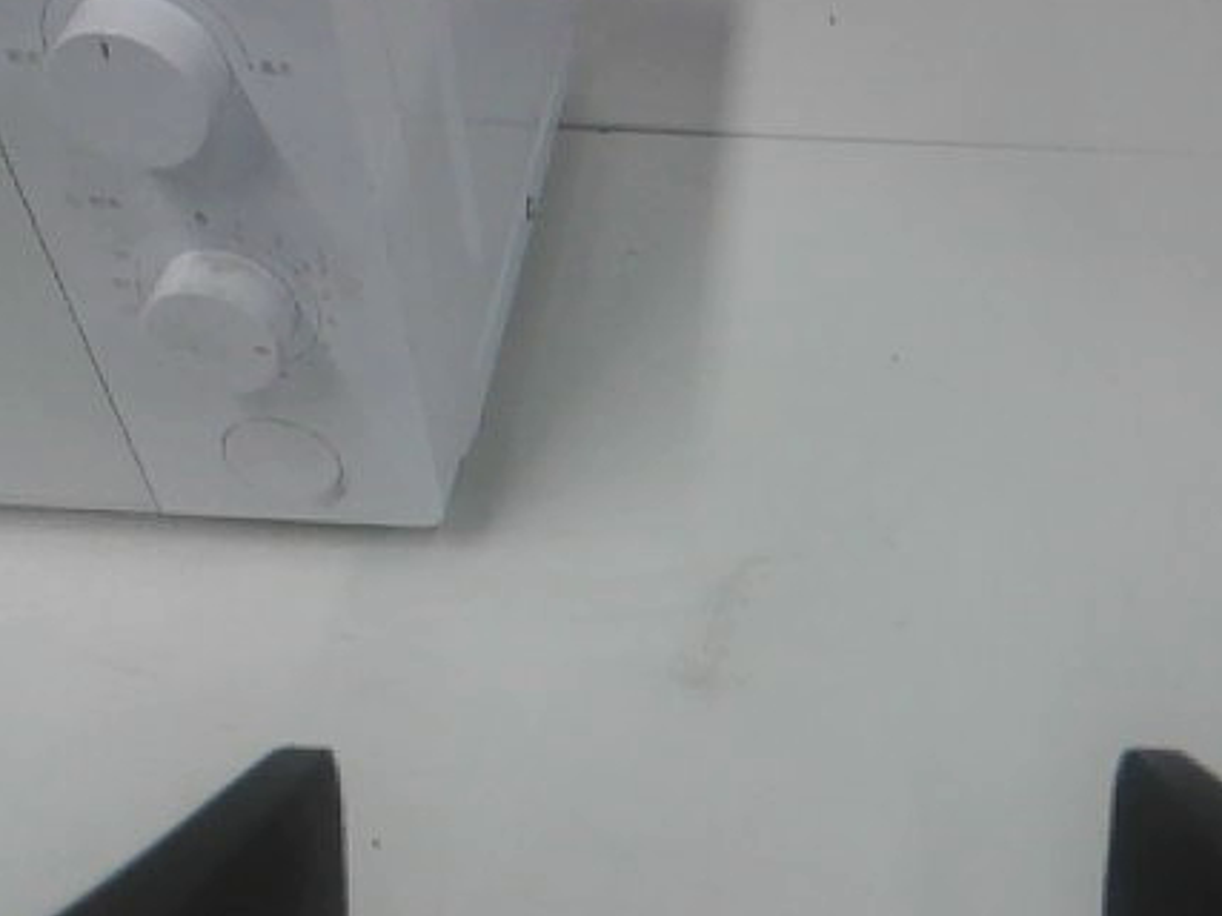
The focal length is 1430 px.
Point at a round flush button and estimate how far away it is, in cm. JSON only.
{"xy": [281, 459], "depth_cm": 43.5}
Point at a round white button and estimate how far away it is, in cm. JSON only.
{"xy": [141, 78], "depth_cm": 32.3}
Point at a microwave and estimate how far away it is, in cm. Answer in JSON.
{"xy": [187, 127], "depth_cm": 33.2}
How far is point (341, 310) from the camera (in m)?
0.390
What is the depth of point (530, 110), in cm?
55.4
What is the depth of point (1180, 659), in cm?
44.6
